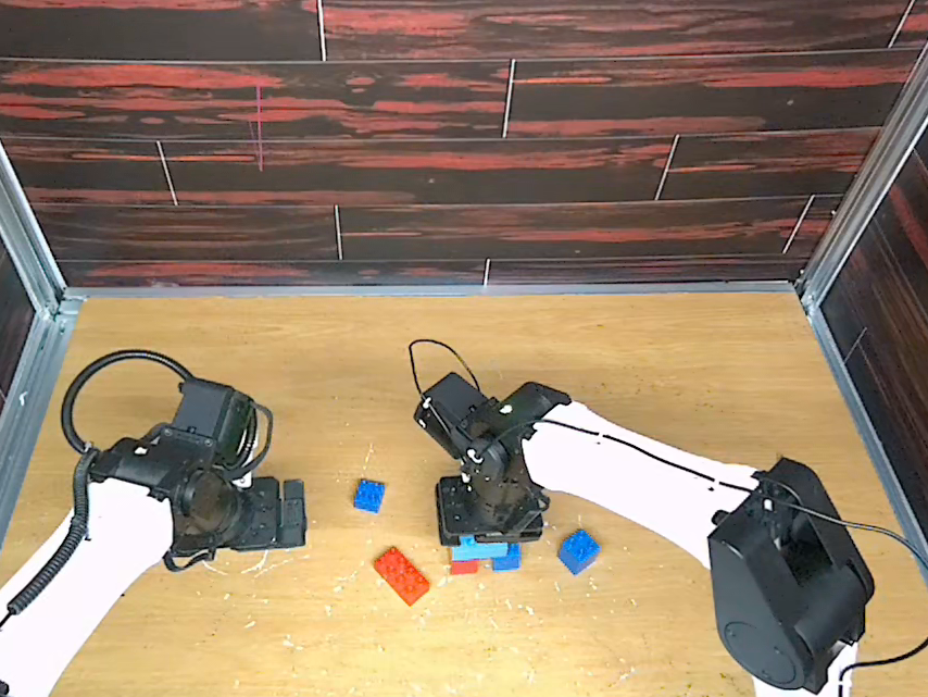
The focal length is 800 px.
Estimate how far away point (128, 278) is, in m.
1.245
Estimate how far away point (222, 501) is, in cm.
69.5
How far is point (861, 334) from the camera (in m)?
1.144
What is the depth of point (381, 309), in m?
1.205
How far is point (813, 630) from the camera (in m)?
0.513
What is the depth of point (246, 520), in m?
0.743
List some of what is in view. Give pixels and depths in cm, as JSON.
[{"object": "blue lego brick", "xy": [577, 552], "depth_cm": 91.7}, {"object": "red long lego brick", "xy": [398, 571], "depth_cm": 92.2}, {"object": "small blue lego brick", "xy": [367, 496], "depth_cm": 98.0}]
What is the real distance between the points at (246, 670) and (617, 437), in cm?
51.2
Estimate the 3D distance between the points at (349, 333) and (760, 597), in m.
0.771
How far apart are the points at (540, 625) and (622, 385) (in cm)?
36.4
